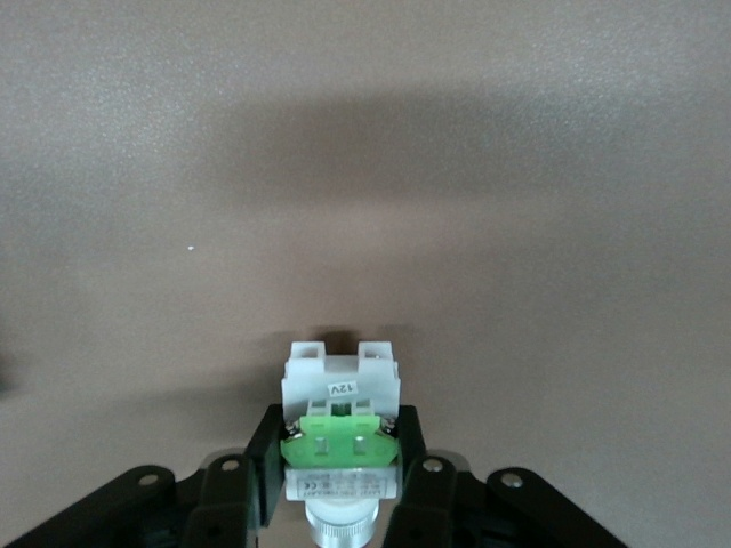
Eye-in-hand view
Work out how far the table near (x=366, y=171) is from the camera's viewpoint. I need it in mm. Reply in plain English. The distance between the lens and the table near (x=366, y=171) is 140 mm.
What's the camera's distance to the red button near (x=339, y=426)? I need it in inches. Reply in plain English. The red button near (x=339, y=426) lies at roughly 5.3 in from the camera.
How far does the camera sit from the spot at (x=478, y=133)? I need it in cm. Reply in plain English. The range from the camera to the spot at (x=478, y=133) is 14.0 cm.
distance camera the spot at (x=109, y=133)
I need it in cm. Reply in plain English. The depth of the spot at (x=109, y=133) is 12.9 cm.
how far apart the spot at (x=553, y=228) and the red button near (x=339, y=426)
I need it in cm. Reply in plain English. The Euclidean distance from the spot at (x=553, y=228) to the red button near (x=339, y=426) measures 9.8 cm.
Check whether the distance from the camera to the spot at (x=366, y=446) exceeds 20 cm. No.
